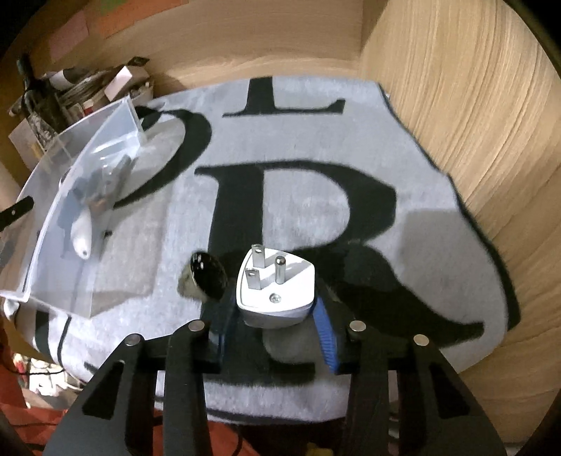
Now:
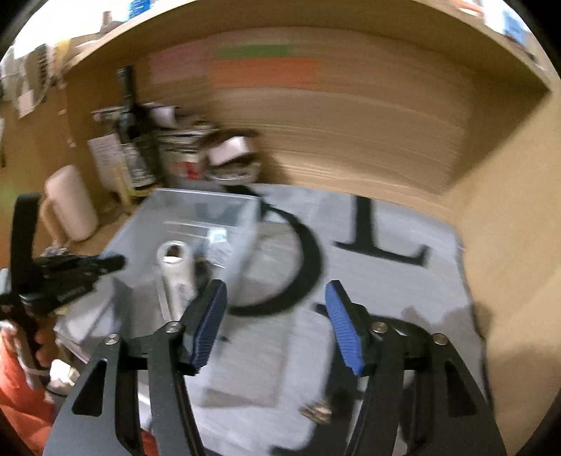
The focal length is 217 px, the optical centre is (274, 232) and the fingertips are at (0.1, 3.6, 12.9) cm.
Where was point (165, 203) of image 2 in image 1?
[63, 145]
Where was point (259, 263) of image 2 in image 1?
[145, 156]
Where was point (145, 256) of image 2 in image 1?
[52, 193]
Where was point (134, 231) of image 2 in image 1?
[39, 176]
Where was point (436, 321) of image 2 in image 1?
[368, 160]
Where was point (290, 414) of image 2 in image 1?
[165, 295]
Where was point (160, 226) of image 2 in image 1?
[65, 168]
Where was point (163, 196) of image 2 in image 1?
[62, 140]
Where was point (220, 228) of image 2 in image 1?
[112, 144]
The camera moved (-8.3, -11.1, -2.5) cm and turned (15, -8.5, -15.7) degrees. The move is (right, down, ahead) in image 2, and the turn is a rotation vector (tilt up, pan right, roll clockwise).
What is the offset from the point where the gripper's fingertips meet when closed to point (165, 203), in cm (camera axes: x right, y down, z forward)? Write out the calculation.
Match in image 1: (63, 145)
Lens distortion: too large to triangulate
Estimated depth ≈ 30.7 cm
Right of the camera ≈ -17.2 cm
Down from the camera ≈ -4.5 cm
Offset = (right, down, depth) - fingertips = (-17.2, -4.5, 30.7) - (0.1, 3.6, 12.9) = (-17.3, -8.1, 17.8) cm
Would closing now pinch that exact spot? no
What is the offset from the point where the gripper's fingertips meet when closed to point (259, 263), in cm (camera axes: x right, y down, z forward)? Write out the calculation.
Match in image 1: (145, 156)
Lens distortion: too large to triangulate
Estimated depth ≈ 29.5 cm
Right of the camera = (x - centre x) × depth / focal length = (259 - 274) × 29.5 / 217 = -2.0 cm
Down from the camera = (y - centre y) × depth / focal length = (263 - 232) × 29.5 / 217 = 4.2 cm
Offset = (right, down, depth) - fingertips = (-2.0, 4.2, 29.5) - (0.1, 3.6, 12.9) = (-2.1, 0.6, 16.6) cm
Would closing now pinch that exact spot? no
